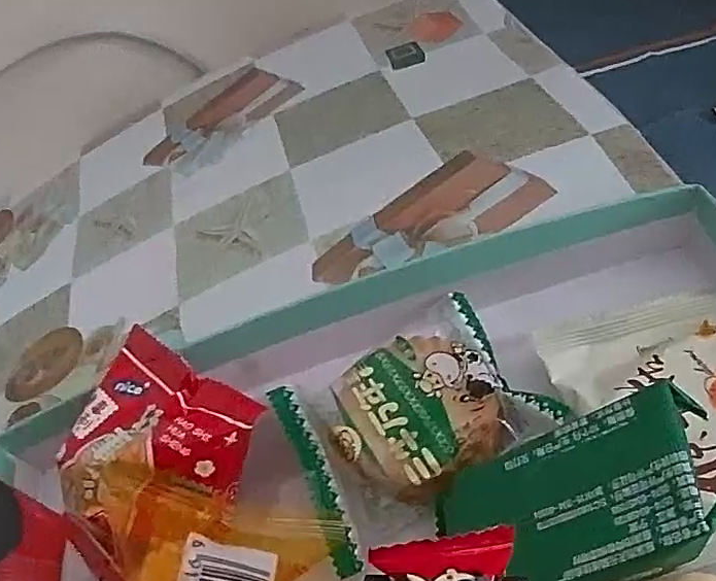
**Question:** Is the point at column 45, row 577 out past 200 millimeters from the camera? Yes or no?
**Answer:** no

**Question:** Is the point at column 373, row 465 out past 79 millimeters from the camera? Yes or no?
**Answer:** yes

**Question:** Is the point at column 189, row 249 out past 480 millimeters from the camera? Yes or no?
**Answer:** no

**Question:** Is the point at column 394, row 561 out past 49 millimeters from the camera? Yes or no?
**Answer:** yes

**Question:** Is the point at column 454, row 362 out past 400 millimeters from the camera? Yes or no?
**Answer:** no

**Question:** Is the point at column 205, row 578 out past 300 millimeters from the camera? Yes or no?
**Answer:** no

